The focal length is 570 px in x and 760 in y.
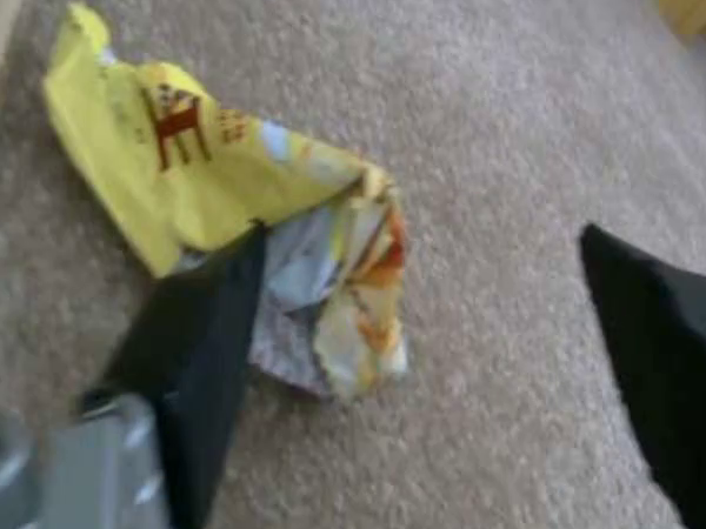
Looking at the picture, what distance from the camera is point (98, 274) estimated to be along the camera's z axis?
14.1 cm

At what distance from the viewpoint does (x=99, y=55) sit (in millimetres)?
141

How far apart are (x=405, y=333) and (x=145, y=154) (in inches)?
3.78

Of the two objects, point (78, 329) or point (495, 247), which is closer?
point (78, 329)

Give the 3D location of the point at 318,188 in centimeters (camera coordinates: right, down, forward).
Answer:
(-0.8, -1.3, 13.6)

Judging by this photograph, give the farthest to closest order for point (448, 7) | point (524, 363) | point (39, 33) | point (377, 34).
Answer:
1. point (448, 7)
2. point (377, 34)
3. point (524, 363)
4. point (39, 33)

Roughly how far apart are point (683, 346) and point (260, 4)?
19.3cm

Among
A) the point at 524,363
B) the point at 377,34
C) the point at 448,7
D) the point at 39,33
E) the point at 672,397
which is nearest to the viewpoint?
the point at 672,397

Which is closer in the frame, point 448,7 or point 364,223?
point 364,223

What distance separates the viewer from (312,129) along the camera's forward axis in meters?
0.217

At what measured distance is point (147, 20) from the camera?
0.191 m

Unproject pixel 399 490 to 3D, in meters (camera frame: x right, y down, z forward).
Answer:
(0.014, 0.049, 0.164)

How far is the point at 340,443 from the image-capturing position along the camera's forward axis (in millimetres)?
160

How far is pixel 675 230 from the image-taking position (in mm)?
430

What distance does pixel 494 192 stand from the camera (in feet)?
0.918

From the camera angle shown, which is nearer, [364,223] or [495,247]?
[364,223]

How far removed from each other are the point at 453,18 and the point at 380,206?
244 mm

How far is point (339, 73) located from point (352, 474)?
0.137 meters

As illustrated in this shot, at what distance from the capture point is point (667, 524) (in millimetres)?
237

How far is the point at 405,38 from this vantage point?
0.976 feet

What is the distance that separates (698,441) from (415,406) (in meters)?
0.103

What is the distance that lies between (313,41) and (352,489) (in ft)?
0.488

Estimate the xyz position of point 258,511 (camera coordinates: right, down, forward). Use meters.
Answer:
(-0.023, 0.045, 0.137)
